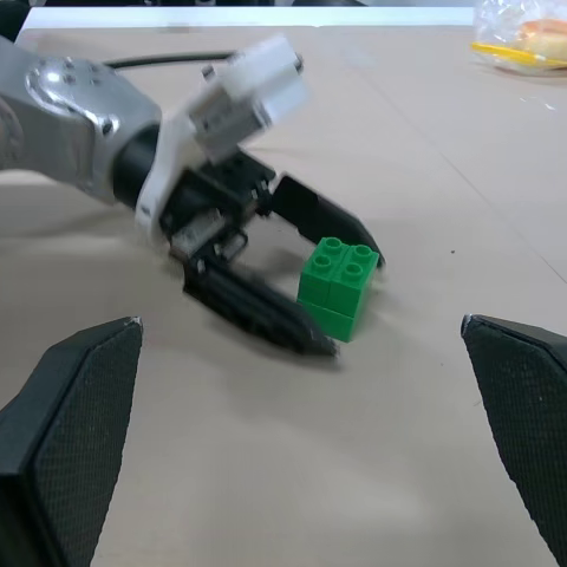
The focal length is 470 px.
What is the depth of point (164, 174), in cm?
21.1
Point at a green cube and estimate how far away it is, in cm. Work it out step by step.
Position in the image: (338, 287)
Endpoints: (300, 276), (365, 297)
Size in the image = sqrt((365 - 300)^2 + (297 - 276)^2) = 68 px
Real size: about 3.2 cm
Distance = focal length * real size / size in the image = 470 * 3.2 / 68 = 22.1 cm
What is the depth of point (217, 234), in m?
0.221
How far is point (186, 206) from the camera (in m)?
0.219
